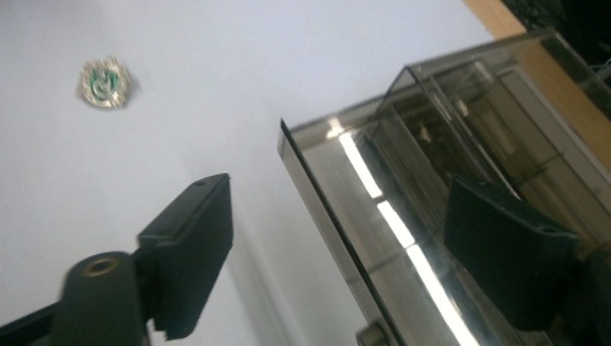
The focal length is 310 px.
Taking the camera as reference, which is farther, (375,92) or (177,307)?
(375,92)

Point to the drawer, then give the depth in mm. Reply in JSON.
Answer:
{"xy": [404, 238], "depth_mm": 230}

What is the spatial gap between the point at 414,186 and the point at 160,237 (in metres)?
0.169

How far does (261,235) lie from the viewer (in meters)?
0.220

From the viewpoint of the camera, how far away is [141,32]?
0.879 ft

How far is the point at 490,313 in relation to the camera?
0.600 feet

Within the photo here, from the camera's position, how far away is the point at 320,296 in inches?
8.35

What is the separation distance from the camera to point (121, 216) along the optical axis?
20.6 centimetres

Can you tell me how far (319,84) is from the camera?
284 millimetres

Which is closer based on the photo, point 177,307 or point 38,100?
point 177,307

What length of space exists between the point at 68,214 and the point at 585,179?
0.356m

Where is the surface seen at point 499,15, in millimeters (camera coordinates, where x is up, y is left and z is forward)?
(199, -244, 391)

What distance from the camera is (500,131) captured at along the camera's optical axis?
249 mm

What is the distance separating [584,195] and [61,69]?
402 millimetres

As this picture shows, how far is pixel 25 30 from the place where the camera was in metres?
0.246

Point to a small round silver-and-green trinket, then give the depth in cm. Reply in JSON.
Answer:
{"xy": [104, 81], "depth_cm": 23.0}

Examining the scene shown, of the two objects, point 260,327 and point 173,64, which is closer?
point 260,327

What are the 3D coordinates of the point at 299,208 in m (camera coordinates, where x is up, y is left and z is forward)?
(-0.026, 0.005, 0.233)

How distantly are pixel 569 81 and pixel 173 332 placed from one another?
0.275 m
